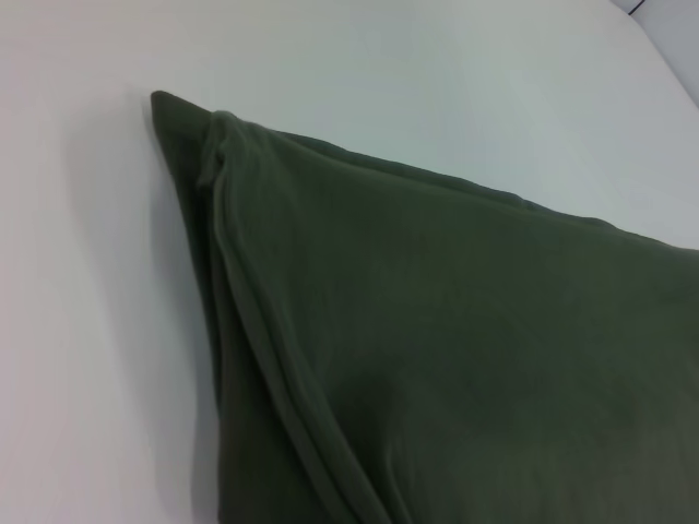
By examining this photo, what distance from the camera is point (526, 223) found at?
1.378ft

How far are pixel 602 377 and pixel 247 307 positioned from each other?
21.6cm

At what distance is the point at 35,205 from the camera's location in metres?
0.221

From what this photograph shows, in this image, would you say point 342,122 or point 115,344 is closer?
point 115,344

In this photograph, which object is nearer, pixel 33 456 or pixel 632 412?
pixel 33 456

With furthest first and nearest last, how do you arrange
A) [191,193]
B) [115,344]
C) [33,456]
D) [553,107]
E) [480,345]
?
[553,107] → [480,345] → [191,193] → [115,344] → [33,456]

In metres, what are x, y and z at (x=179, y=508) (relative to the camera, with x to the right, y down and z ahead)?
(-0.046, 0.069, 0.190)

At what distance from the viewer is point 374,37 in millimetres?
450

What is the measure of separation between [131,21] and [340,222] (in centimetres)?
13.2

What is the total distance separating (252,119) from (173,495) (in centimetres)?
18.4

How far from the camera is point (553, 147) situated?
0.524 metres

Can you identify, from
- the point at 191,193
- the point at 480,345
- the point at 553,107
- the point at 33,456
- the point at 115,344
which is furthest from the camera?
the point at 553,107

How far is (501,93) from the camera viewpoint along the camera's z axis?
1.737ft

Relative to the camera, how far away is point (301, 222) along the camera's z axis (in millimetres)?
291

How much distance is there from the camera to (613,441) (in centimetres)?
33.3

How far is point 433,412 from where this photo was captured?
0.883 ft

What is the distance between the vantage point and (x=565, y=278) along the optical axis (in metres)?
0.405

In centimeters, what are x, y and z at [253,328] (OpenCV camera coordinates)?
(-3.2, 2.2, 24.0)

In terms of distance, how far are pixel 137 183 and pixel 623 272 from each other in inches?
13.38

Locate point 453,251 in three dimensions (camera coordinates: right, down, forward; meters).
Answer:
(0.059, -0.008, 0.352)

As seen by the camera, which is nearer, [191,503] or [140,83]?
[191,503]

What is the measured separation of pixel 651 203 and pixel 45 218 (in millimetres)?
519

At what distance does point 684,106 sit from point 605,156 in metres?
0.389
